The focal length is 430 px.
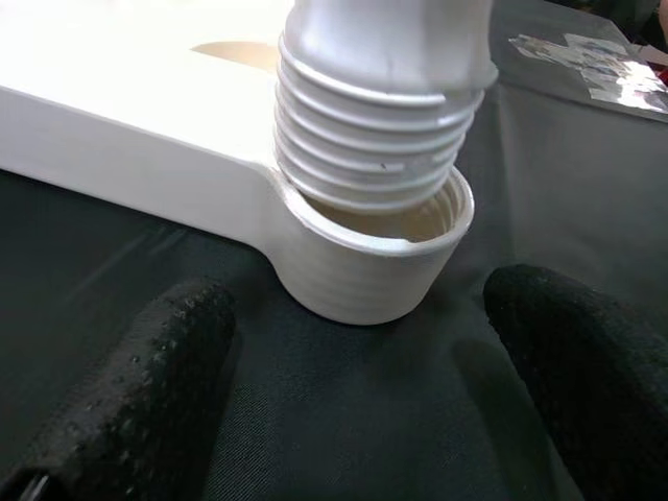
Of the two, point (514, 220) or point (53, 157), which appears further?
point (514, 220)

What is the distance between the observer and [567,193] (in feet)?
0.67

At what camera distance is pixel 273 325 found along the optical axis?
0.395 feet

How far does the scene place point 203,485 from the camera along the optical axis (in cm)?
8.8

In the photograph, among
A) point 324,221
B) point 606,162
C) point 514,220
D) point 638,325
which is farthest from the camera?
point 606,162

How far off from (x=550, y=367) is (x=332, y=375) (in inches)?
2.17

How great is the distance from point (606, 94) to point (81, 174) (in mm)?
346

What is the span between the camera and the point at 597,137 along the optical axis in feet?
0.84

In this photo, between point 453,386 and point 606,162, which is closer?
point 453,386

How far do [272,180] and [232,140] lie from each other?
0.70 inches

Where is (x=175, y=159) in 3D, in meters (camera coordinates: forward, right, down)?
(0.114, -0.043, -0.024)

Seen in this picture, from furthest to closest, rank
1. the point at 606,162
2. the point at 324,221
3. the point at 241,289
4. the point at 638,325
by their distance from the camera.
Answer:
the point at 606,162 > the point at 241,289 > the point at 324,221 > the point at 638,325

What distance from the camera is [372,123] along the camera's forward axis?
0.07 meters

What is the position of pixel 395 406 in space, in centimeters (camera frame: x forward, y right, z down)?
(11.0, 1.5, 4.1)

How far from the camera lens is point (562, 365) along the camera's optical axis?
75 millimetres

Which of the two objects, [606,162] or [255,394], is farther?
[606,162]

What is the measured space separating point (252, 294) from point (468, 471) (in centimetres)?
7.3

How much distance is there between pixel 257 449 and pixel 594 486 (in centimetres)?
6.6

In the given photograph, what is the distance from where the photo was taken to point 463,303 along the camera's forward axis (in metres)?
0.14

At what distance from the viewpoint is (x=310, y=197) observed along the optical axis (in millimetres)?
98

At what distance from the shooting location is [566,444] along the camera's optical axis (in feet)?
0.24

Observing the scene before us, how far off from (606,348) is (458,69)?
0.169 ft

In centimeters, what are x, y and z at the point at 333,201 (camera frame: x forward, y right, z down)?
(9.5, -0.1, -1.1)
